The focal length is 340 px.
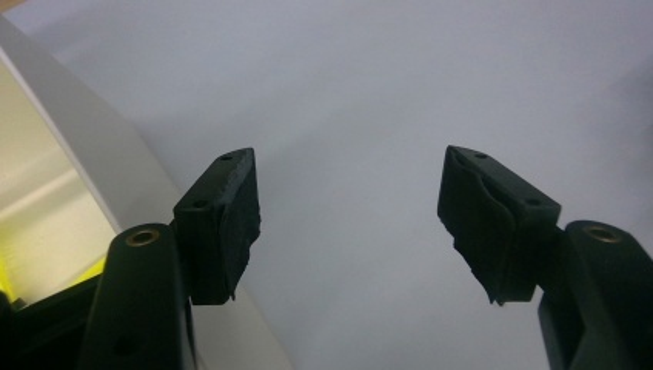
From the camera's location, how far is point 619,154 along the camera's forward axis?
28.5 centimetres

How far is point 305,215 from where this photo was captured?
0.814 feet

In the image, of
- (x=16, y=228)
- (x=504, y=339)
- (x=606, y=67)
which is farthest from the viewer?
(x=606, y=67)

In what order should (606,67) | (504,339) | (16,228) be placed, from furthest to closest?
(606,67) → (504,339) → (16,228)

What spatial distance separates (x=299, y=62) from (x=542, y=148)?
0.701ft

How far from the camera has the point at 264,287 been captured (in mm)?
236

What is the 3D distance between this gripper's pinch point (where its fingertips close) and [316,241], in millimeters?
141

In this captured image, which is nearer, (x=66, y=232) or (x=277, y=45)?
(x=66, y=232)

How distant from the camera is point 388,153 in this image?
0.863ft

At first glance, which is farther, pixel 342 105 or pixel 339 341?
pixel 342 105

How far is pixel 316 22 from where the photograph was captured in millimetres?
274

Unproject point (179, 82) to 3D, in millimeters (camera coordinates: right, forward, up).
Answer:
(-112, 253, 78)

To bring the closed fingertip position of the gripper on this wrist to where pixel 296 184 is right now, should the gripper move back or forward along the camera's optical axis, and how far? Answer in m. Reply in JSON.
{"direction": "forward", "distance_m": 0.139}

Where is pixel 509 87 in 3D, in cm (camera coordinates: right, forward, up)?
(15.6, 28.4, 8.4)

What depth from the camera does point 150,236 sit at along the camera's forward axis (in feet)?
0.240

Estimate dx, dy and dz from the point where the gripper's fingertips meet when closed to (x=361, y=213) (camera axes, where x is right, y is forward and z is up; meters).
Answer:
(0.016, 0.141, -0.019)

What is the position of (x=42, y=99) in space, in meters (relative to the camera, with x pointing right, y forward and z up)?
(-0.086, 0.101, 0.026)

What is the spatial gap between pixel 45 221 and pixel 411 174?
26.0 cm

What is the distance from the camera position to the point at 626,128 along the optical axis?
0.290 meters

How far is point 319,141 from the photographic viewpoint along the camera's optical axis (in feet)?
0.847

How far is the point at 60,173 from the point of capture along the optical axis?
0.744ft

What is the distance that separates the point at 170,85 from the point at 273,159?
0.096 metres

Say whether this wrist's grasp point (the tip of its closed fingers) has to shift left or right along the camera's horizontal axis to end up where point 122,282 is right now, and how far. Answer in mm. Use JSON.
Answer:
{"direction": "left", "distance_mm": 47}

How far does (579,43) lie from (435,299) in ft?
0.869

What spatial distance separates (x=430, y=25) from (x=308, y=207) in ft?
0.619

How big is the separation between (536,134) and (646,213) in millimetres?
112
